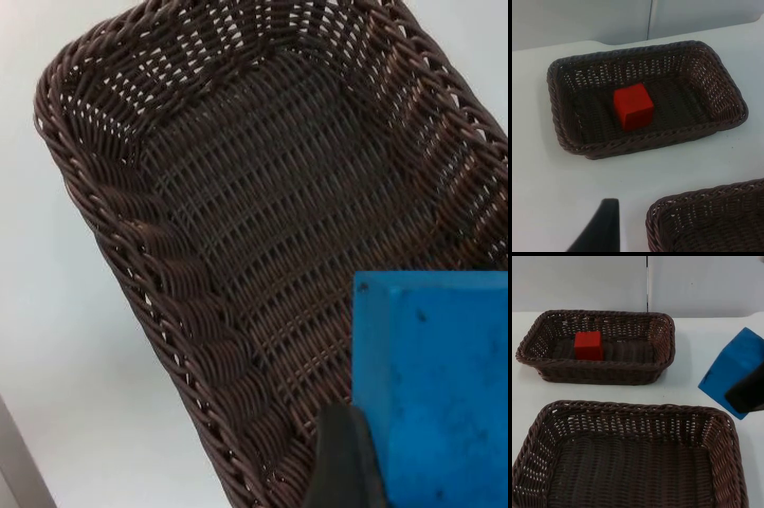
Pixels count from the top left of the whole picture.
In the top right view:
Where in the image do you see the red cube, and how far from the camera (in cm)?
(633, 106), 49.1 cm

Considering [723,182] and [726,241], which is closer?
[726,241]

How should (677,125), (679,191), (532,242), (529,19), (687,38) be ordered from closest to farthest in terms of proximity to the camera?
(532,242)
(679,191)
(677,125)
(529,19)
(687,38)

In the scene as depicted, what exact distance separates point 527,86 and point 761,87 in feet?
1.451

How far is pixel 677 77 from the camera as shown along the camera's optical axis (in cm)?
60.9

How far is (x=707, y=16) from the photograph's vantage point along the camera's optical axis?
73.5 cm

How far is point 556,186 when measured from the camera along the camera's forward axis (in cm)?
47.8

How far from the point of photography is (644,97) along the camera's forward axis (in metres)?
0.502

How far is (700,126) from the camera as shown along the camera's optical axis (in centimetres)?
47.9

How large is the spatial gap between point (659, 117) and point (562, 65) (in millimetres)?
184

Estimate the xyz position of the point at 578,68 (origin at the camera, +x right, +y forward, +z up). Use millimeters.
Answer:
(-101, 546, 97)

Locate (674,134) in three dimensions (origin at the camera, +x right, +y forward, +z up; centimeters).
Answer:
(5.3, 46.5, -1.3)

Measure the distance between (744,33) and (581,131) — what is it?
44.0 centimetres

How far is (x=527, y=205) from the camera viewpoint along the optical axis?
457mm

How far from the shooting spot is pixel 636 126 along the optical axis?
20.52 inches

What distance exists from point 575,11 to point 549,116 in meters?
0.212

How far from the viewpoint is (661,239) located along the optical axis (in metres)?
0.083

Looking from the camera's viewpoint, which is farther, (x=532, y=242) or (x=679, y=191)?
(x=679, y=191)
